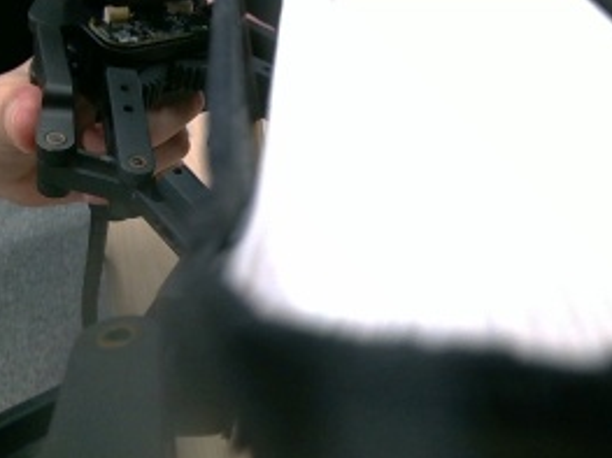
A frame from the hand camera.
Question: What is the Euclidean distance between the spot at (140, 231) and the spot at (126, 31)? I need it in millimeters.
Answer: About 205 mm.

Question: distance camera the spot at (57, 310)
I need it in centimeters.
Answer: That's 129.3 cm.

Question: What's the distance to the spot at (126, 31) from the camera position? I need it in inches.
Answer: Maybe 7.2 in.

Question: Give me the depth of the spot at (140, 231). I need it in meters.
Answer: Somewhere near 0.367 m.

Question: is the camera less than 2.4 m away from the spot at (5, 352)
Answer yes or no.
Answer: Yes.

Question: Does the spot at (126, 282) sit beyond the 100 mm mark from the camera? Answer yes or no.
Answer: Yes.

